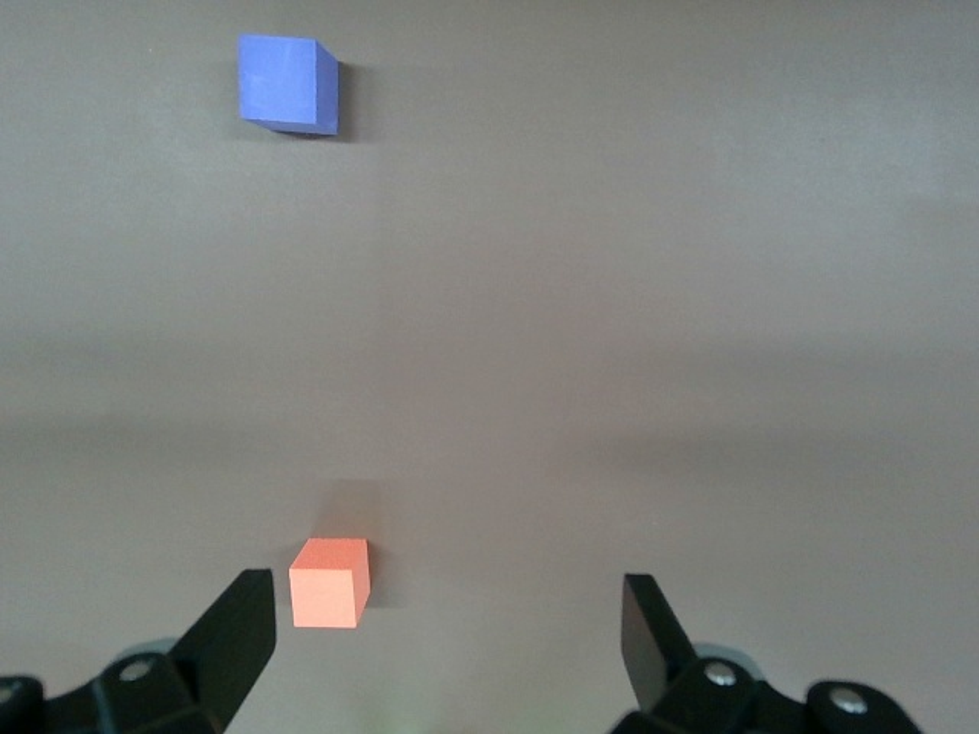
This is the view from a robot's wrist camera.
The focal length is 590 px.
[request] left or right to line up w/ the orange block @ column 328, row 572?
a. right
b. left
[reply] b
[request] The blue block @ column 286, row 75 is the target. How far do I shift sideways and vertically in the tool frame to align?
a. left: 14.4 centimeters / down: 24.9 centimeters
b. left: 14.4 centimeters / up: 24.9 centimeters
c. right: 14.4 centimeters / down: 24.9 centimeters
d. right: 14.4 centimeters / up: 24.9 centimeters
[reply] b
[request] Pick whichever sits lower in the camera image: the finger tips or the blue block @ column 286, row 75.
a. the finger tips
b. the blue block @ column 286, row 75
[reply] a
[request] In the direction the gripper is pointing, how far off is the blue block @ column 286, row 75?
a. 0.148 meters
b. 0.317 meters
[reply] b
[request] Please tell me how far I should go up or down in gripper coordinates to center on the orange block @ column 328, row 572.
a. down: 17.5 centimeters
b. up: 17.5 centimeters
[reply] a
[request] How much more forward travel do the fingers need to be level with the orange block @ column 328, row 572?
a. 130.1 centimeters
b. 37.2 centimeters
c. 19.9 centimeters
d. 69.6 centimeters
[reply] b
